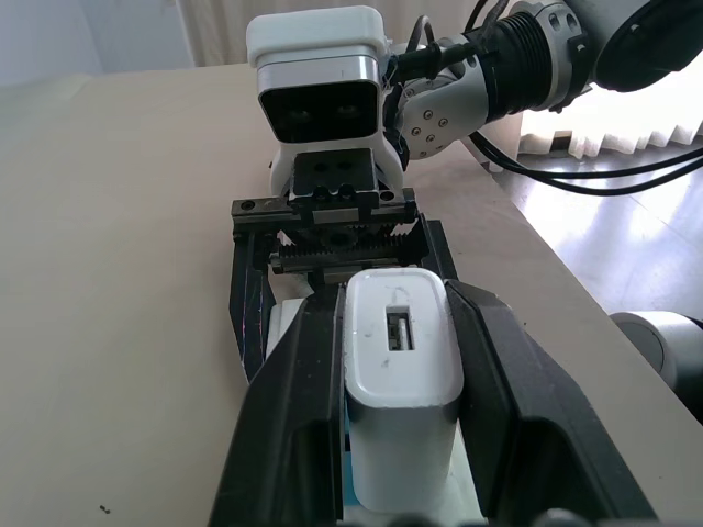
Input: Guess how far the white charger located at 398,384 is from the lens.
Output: 7.6 cm
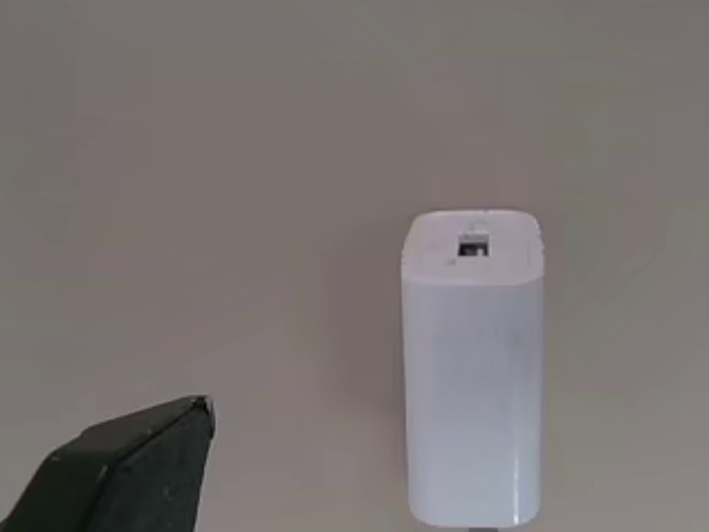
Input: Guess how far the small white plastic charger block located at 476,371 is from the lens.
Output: 14.2 cm
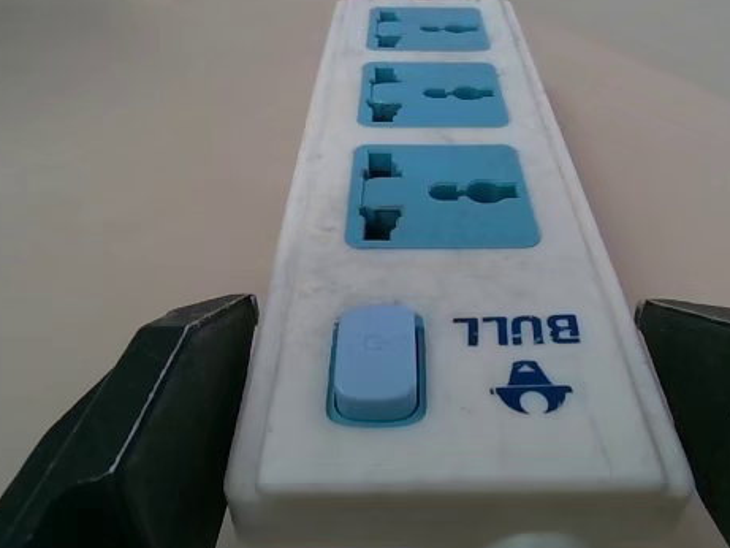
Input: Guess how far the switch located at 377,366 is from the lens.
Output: 7.7 cm
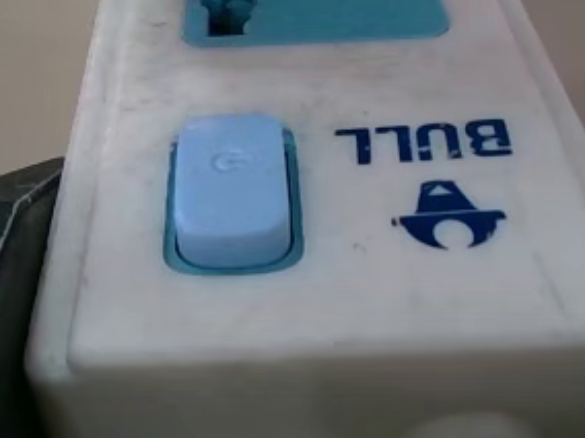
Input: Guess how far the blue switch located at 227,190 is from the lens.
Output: 7.4 cm
